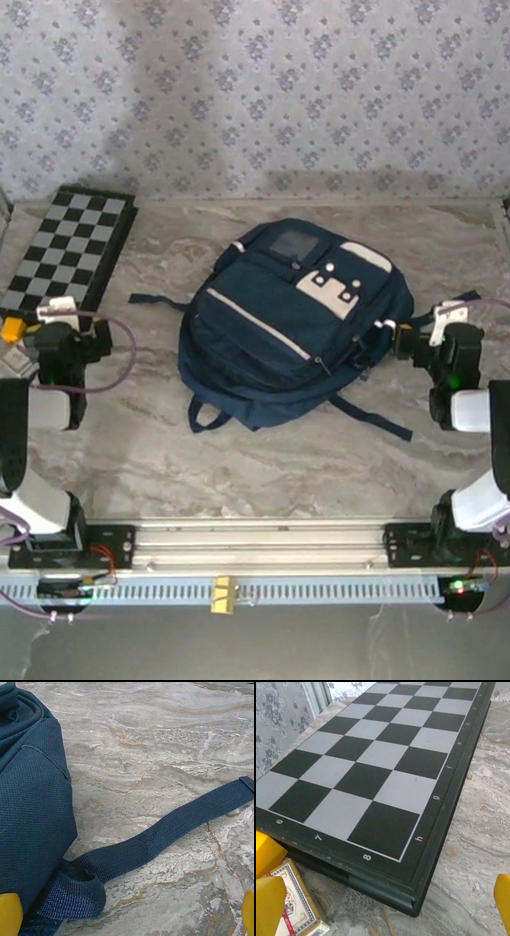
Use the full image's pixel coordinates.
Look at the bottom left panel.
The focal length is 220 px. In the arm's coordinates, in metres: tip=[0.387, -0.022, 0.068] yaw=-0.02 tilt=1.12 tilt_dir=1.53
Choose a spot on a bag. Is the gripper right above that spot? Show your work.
Bag: at (4, 813)
Spot straight below the gripper: (130, 931)
Gap right in the image ≈ -0.053 m
Gap up in the image ≈ 0.030 m
Image right, in the arm's axes = (cos(yaw), sin(yaw)) = (cos(-0.02), sin(-0.02)) = (1.000, -0.020)
Image up, in the arm's axes = (-sin(yaw), cos(yaw)) = (0.020, 1.000)
Move = gap right · image right + gap up · image up = -0.053 · (1.000, -0.020) + 0.030 · (0.020, 1.000) = (-0.052, 0.031) m
New position = tip + move = (0.387, -0.022) + (-0.052, 0.031) = (0.335, 0.009) m
Length of the move = √((-0.052)² + 0.031²) = 0.061 m
Lined up (within 0.02 m)? 0.061 ≥ 0.02, so no
